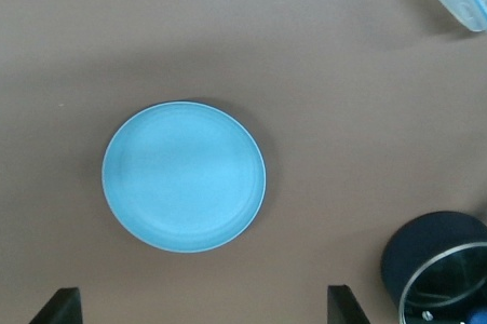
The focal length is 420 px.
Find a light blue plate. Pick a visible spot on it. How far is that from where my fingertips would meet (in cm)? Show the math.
Where the fingertips would meet: pixel (206, 292), depth ≈ 16.4 cm
Light blue plate: pixel (184, 167), depth ≈ 53.2 cm
Forward = object depth − fingertip depth = 53.2 − 16.4 = 36.8 cm
Right of the fingertips ≈ -5.2 cm
Down from the fingertips ≈ -2.4 cm
Total distance = √(forward² + right² + down²) = √(36.8² + (-5.2)² + (-2.4)²) = 37.2 cm
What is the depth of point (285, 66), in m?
0.492
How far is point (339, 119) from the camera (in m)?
0.512
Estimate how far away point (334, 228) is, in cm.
56.1
